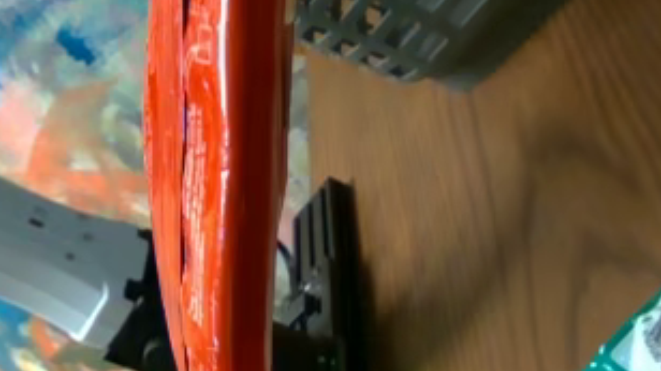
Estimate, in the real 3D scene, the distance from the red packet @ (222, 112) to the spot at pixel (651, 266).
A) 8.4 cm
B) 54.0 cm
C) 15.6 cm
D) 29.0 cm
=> D
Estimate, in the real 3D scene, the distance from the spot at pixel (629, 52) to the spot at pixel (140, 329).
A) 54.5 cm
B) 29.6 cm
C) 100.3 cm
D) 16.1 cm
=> B
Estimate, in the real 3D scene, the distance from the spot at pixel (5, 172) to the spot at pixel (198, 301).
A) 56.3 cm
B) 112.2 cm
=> B
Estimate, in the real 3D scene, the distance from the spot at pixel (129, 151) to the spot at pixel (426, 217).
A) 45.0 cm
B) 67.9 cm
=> B
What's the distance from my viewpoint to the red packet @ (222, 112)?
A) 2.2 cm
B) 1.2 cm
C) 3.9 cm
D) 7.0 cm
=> D
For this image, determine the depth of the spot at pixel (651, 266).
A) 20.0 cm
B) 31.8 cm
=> B
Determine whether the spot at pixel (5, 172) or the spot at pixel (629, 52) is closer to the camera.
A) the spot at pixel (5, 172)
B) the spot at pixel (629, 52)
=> B
